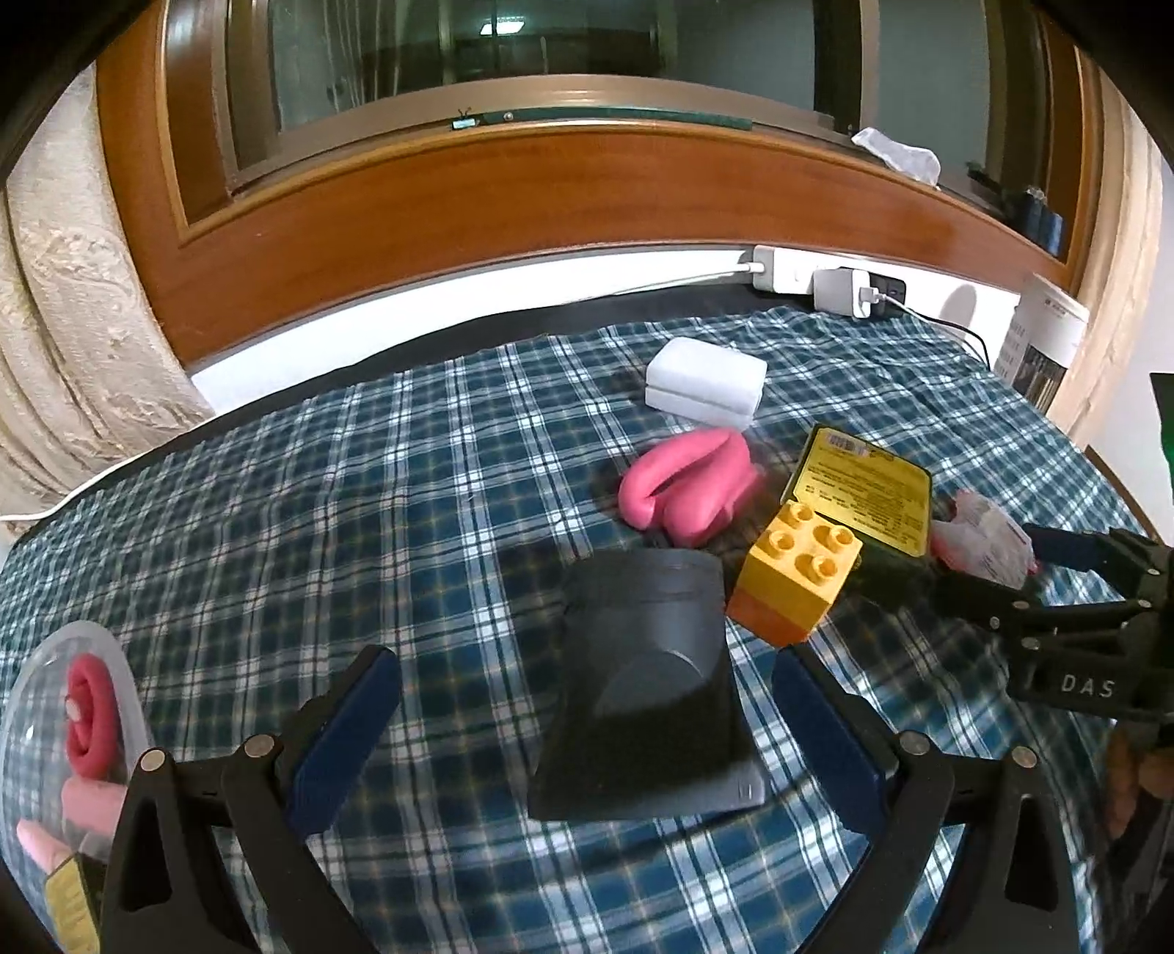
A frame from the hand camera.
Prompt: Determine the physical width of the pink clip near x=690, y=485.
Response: The pink clip near x=690, y=485: about 5.9 centimeters.

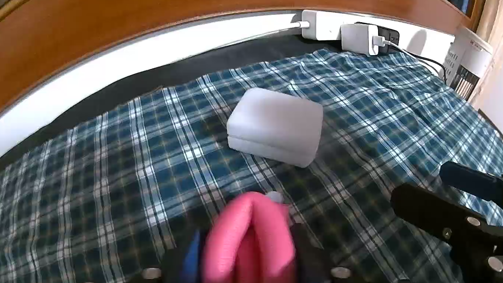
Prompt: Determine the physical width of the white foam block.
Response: The white foam block: about 6.0 centimeters.

